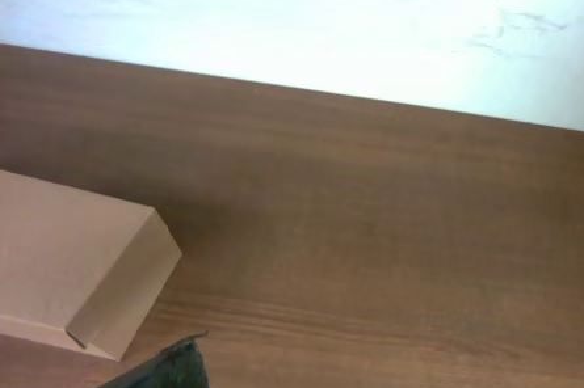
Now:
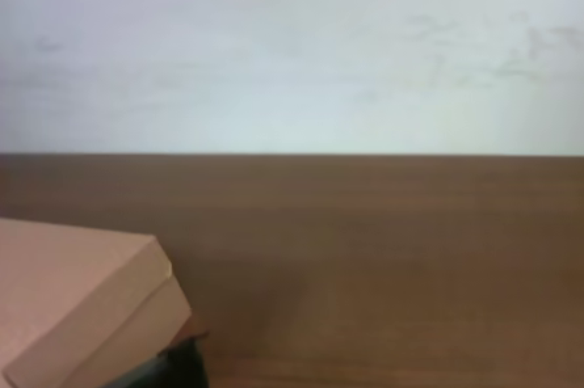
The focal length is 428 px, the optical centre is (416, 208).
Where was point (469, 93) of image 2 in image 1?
[437, 56]
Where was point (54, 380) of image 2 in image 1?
[96, 327]
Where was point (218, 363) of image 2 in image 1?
[209, 301]
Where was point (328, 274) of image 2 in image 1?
[296, 227]
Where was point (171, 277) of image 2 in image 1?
[167, 233]
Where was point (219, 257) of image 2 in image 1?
[200, 200]
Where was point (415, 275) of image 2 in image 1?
[367, 235]
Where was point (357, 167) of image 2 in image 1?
[324, 109]
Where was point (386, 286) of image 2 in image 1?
[343, 243]
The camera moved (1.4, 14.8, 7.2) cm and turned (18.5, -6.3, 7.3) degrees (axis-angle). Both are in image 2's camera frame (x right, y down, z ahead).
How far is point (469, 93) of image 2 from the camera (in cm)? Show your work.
Same point in image 1: (437, 56)
Lens distortion: small
Without the rotation = (437, 56) rotated by (-18.5, 6.3, -7.3) degrees = (472, 195)
Shift in y = 195 - 93 = 102 px
Pixels from centre = 195 - 208 = -13 px
Depth = (focal length · move down - pixels from centre · move ahead) / shift = (428 · 14.8 - (-13) · 7.2) / 102 = (6334.4 - (-93.6)) / 102 = 6428 / 102 = 63.0 cm
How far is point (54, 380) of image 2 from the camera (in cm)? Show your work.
Same point in image 1: (96, 327)
Lens distortion: small
Without the rotation = (96, 327) rotated by (-18.5, 6.3, -7.3) degrees = (146, 523)
Shift in y = 523 - 380 = 143 px
Pixels from centre = 523 - 208 = 315 px
Depth = (focal length · move down - pixels from centre · move ahead) / shift = (428 · 14.8 - 315 · 7.2) / 143 = (6334.4 - 2268) / 143 = 4066.4 / 143 = 28.4 cm
